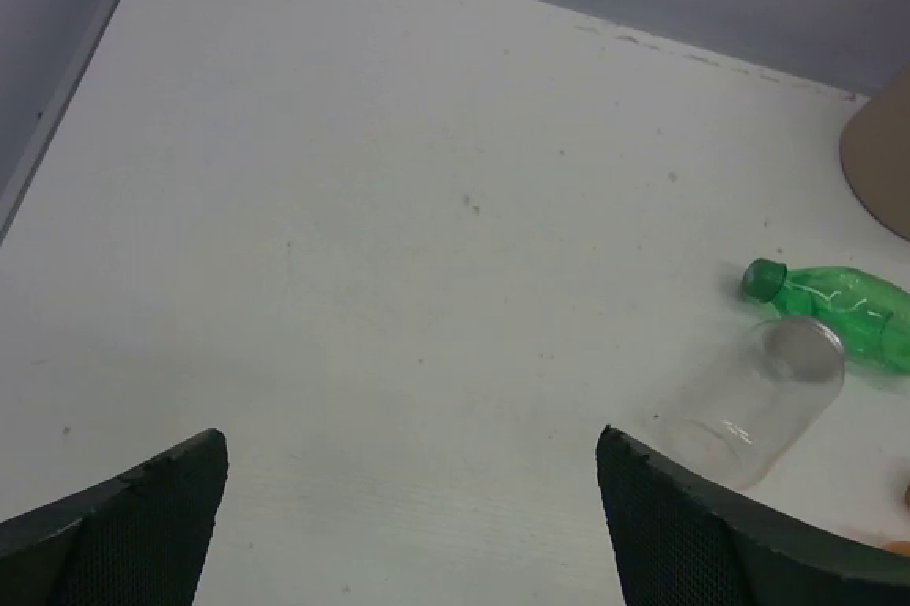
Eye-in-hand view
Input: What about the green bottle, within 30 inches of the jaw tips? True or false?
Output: true
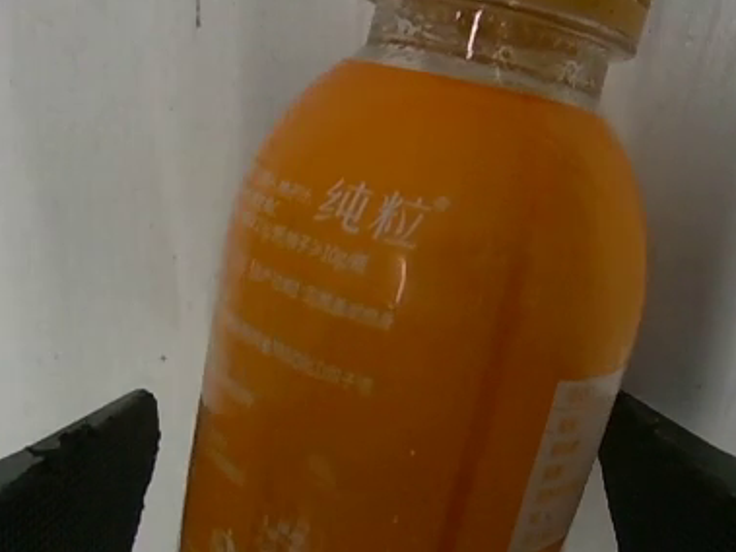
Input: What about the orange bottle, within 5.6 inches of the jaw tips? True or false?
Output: true
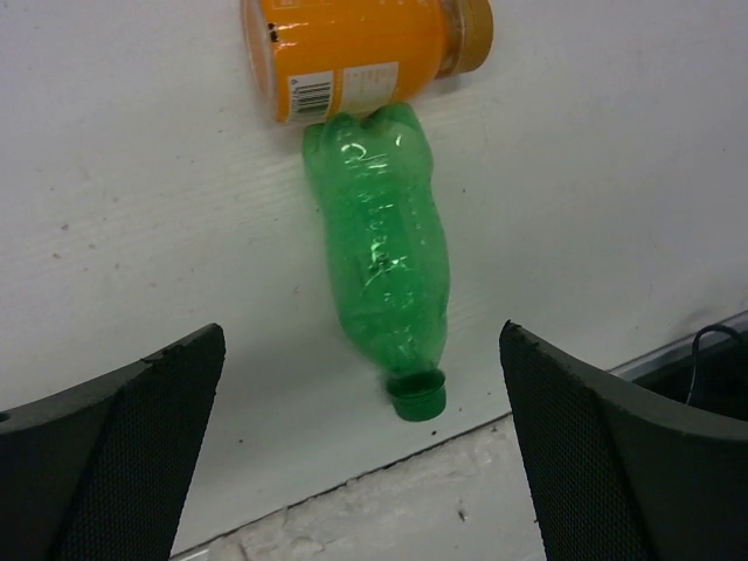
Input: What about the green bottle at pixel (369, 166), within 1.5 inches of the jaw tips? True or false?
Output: false
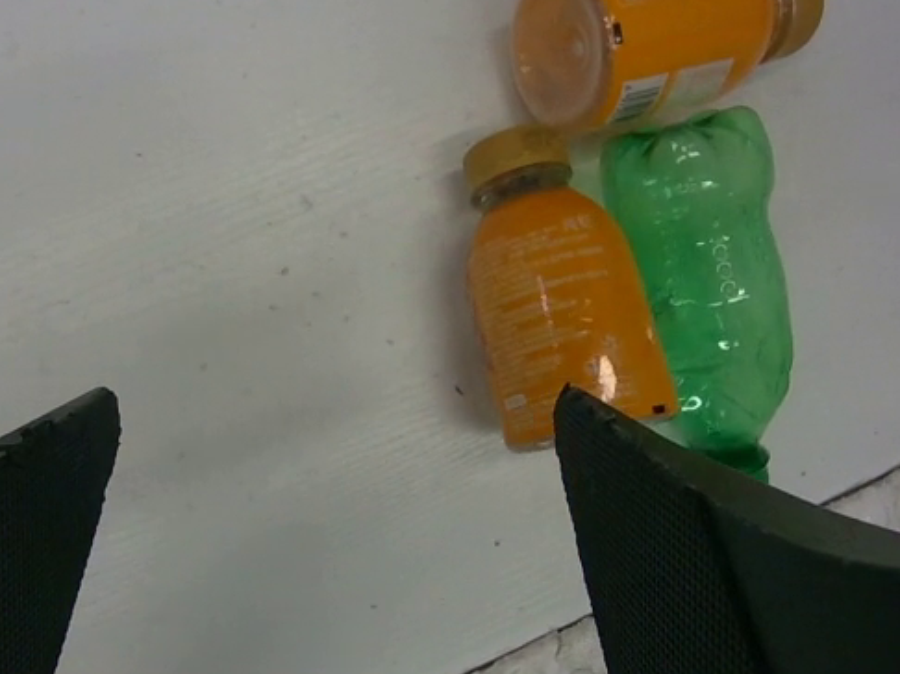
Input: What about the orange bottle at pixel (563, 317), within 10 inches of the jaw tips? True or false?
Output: true
